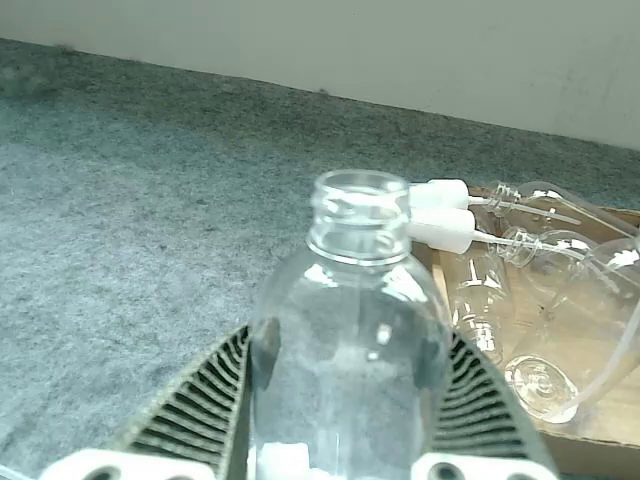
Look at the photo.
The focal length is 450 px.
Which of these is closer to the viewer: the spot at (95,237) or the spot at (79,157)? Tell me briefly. The spot at (95,237) is closer to the camera.
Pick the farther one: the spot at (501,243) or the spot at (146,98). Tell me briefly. The spot at (146,98) is the farther one.
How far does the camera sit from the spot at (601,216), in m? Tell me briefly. The spot at (601,216) sits about 0.273 meters away.
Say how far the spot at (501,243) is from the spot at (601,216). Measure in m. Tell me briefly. Best guess: 0.081 meters.
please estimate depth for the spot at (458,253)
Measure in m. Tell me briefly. The camera is 0.233 meters from the spot at (458,253).
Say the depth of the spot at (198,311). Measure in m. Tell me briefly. Estimated at 0.240 meters.
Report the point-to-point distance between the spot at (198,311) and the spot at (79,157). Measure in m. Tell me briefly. It's about 0.164 meters.
